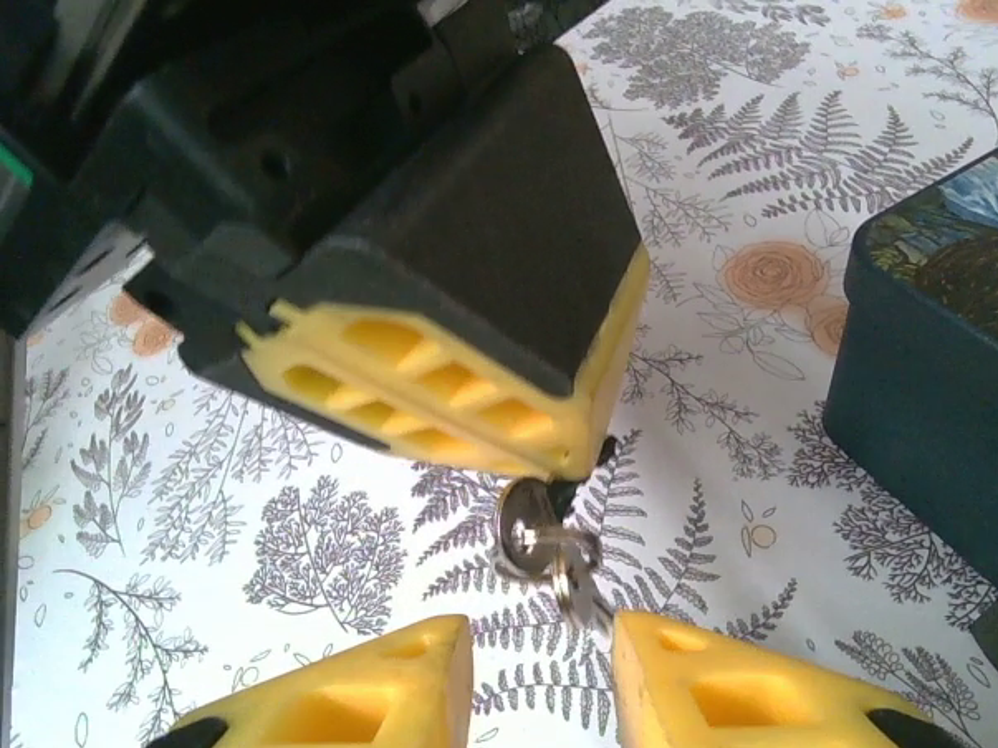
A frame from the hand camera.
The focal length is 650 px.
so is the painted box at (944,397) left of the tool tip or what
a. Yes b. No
b
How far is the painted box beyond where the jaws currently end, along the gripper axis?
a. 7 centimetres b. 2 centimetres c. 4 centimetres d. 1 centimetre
a
